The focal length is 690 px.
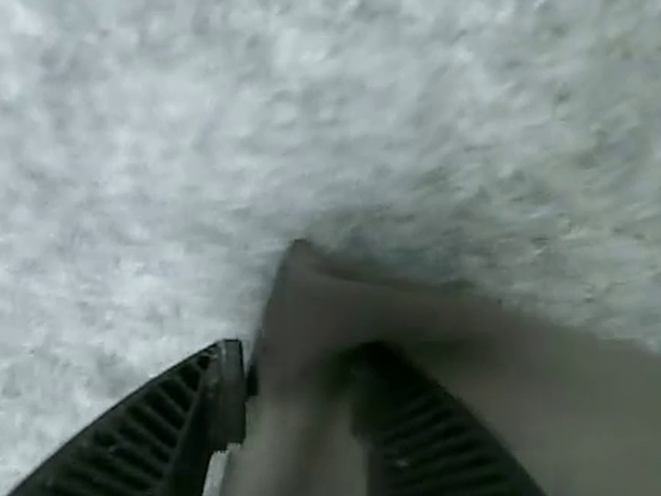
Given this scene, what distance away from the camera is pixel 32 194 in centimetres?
10.9

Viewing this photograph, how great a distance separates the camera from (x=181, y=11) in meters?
0.100

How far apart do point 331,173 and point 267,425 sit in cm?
4.9

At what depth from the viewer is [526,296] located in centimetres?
12.6

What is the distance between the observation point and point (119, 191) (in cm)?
11.1

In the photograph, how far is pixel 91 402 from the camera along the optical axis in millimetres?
128

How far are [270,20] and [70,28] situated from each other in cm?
3.0

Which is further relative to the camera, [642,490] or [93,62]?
[642,490]

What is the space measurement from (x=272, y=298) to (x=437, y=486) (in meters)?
0.044

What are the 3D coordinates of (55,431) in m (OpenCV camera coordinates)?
(-0.053, 0.036, 0.130)

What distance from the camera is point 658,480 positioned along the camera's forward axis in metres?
0.137

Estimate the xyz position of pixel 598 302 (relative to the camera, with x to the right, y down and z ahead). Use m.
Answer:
(0.047, 0.010, 0.128)

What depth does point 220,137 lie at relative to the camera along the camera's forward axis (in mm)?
109

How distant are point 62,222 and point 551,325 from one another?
0.285ft

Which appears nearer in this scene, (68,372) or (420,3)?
(420,3)

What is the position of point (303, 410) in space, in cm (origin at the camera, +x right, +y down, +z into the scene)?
(-0.5, 3.0, 12.7)

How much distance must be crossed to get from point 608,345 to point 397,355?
3.9cm

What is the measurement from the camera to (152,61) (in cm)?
10.2

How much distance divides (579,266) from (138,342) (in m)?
0.079

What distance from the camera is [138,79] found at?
103 millimetres
